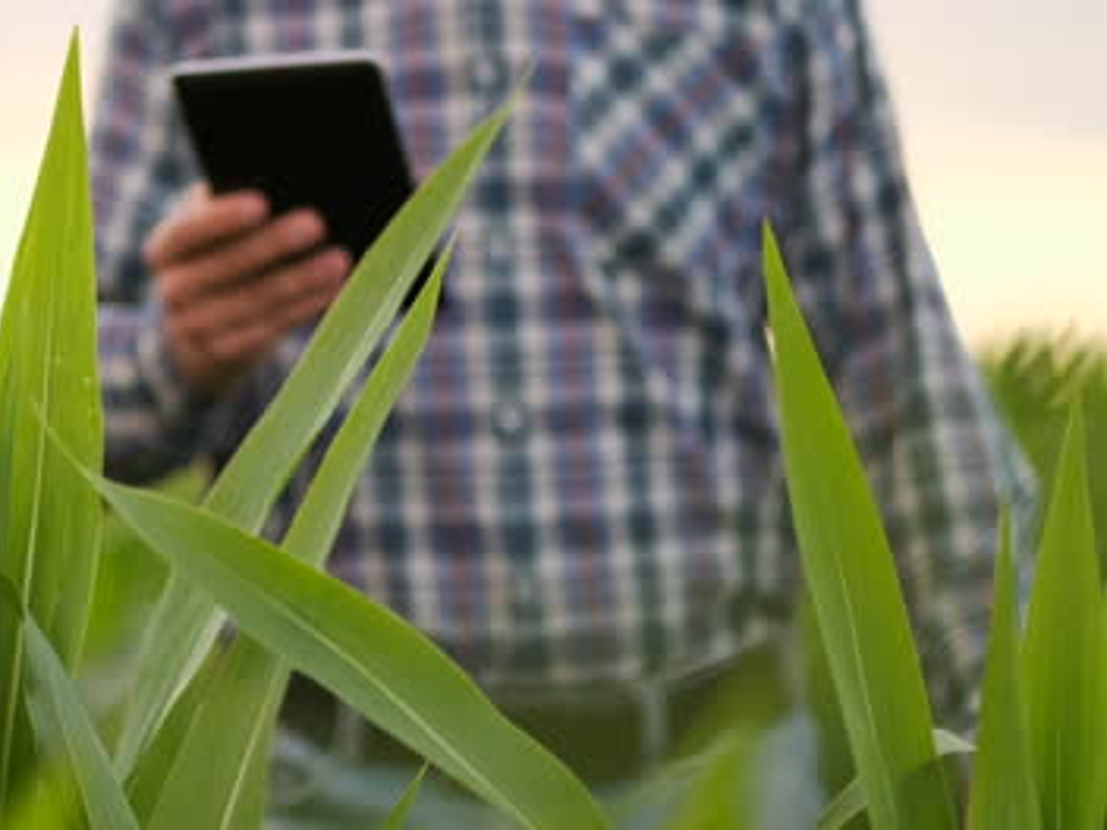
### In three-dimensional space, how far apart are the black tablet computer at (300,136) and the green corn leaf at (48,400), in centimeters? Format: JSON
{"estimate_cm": 85}

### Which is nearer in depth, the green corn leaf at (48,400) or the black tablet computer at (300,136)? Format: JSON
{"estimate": "green corn leaf"}

